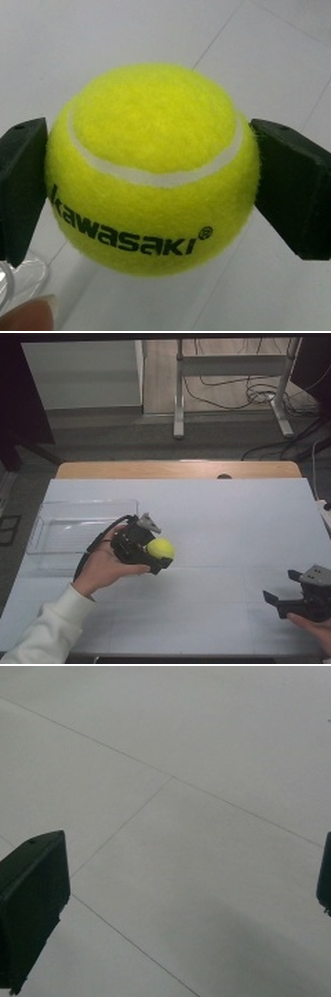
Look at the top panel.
### Could you tell me the width of the yellow tennis ball at pixel (153, 168) in millimetres? No need to be exact. Answer in JSON.
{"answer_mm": 67}

### the depth at the yellow tennis ball at pixel (153, 168) in millimetres? No need to be exact. Answer in JSON.
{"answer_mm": 80}

